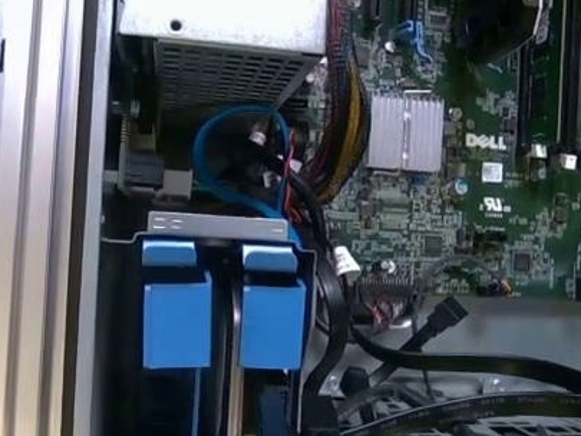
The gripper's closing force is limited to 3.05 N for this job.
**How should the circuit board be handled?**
Hold it by its edges and guard against static discharge.

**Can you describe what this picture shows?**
It shows the inside of an open Dell computer, with a circuit board, bundles of cables, a metal box with a perforated side and a bay with blue plastic parts.

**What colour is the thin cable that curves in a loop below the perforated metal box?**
The looping cable is blue.

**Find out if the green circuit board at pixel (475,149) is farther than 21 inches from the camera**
No.

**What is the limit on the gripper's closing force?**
3.05 N

